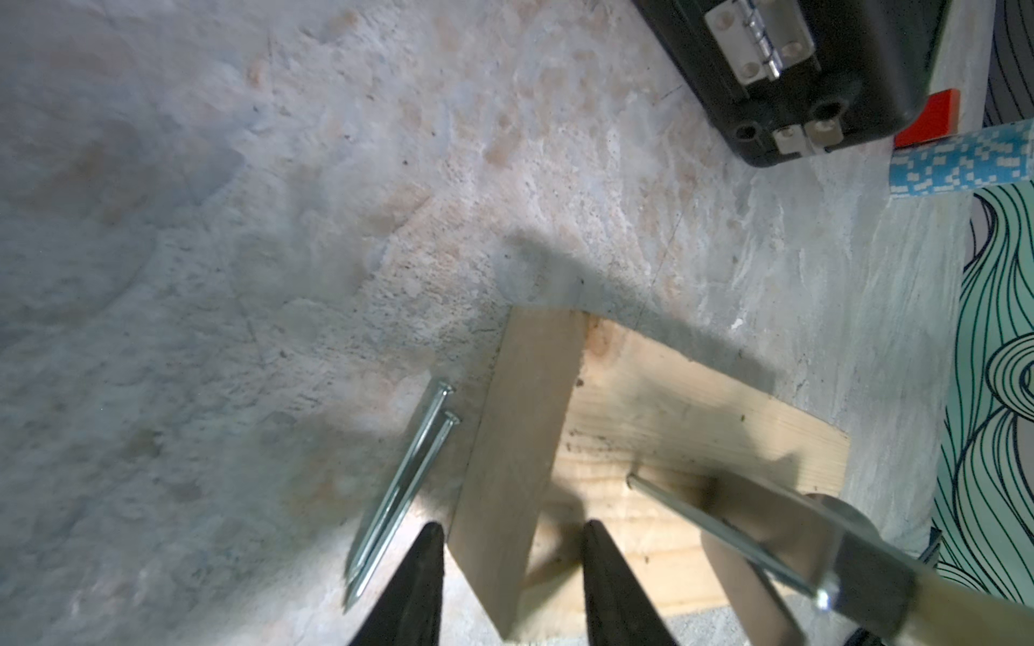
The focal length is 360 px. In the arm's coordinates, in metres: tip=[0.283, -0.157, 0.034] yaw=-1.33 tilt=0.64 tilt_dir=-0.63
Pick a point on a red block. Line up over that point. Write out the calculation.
Red block: at (935, 124)
Spot straight below the gripper: (511, 534)
Gap right in the picture ≈ 0.403 m
Gap up in the picture ≈ 0.190 m
Picture right, in the arm's axes = (cos(yaw), sin(yaw)) = (cos(-1.33), sin(-1.33)) = (0.238, -0.971)
Picture up, in the arm's axes = (-sin(yaw), cos(yaw)) = (0.971, 0.238)
Move = gap right * picture right + gap up * picture up = 0.403 * (0.238, -0.971) + 0.190 * (0.971, 0.238) = (0.280, -0.346) m
Goal = tip + move = (0.283, -0.157) + (0.280, -0.346) = (0.563, -0.503) m
Distance to move = sqrt(0.280^2 + (-0.346)^2) = 0.445 m
Already lined up (within 0.02 m)? 0.445 >= 0.02, so no
